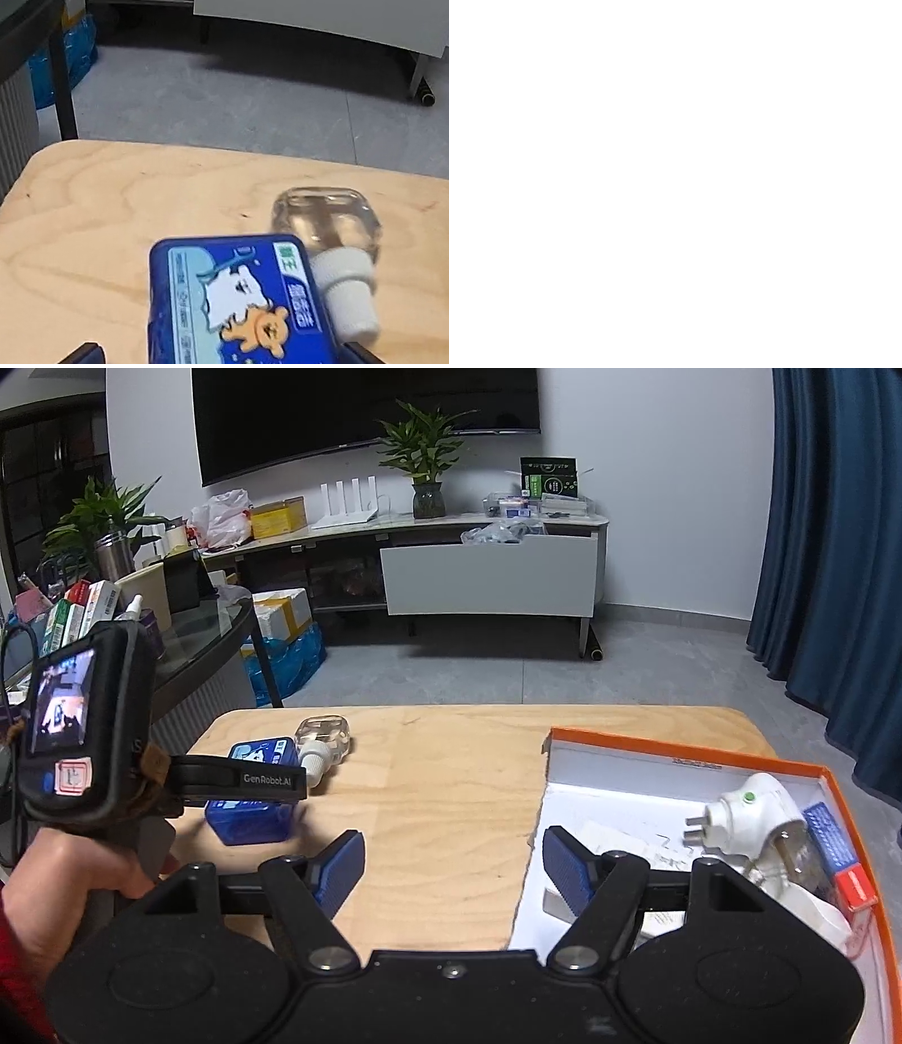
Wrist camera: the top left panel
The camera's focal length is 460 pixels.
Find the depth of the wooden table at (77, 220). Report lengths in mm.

212 millimeters

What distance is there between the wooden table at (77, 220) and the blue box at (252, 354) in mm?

120 millimeters

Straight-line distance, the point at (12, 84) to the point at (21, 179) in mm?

251 millimeters

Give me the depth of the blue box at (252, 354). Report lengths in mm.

128 millimeters

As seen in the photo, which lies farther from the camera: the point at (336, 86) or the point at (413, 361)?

the point at (336, 86)

